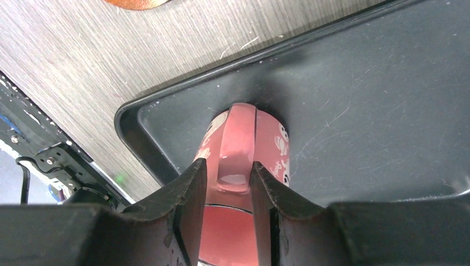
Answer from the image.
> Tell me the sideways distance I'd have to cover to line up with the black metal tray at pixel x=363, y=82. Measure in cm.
Right by 11.3 cm
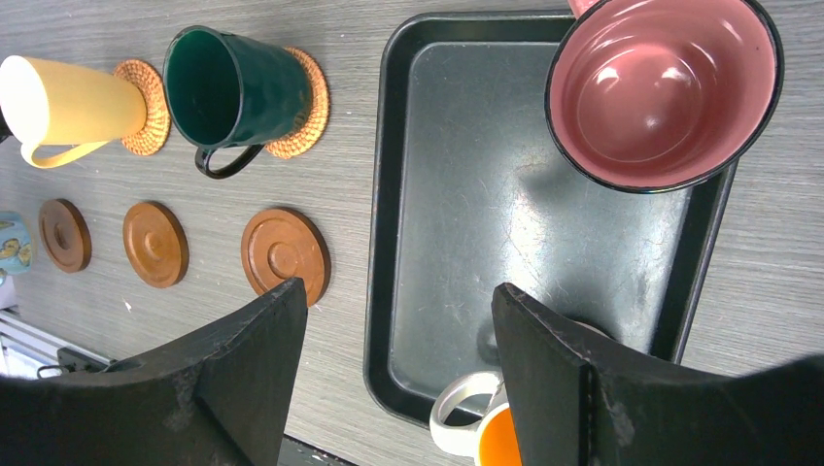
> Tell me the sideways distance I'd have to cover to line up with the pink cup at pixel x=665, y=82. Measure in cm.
Right by 16.7 cm
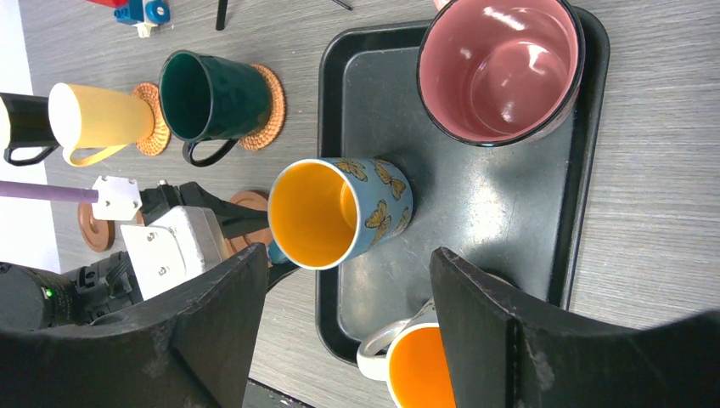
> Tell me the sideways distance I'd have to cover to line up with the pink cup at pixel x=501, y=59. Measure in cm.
Right by 12.1 cm
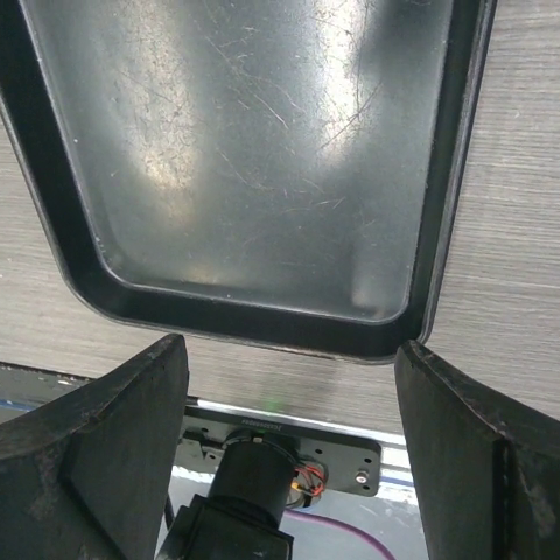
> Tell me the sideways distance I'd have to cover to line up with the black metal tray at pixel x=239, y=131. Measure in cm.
Left by 2.9 cm
